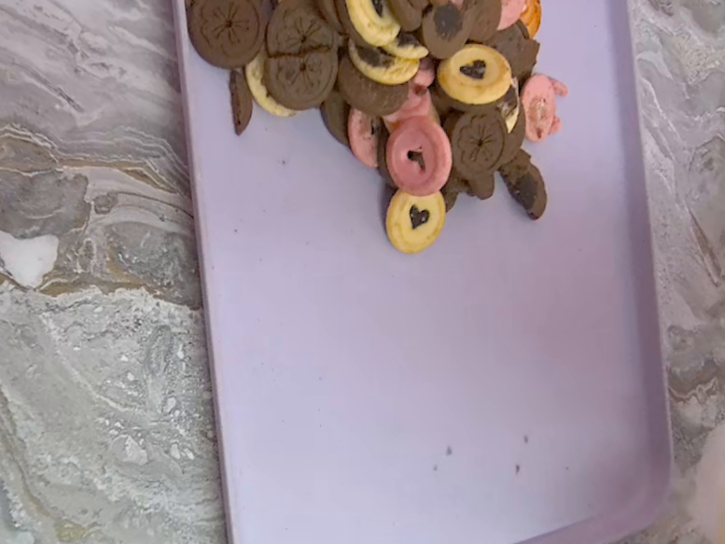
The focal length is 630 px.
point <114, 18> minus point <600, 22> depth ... -16.1 cm.
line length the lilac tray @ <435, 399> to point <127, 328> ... 14.6 cm.
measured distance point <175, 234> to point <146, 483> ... 9.0 cm.
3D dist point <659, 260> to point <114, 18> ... 33.4 cm.
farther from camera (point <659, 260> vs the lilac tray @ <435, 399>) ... Point <659, 260>.
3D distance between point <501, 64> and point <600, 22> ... 13.8 cm.
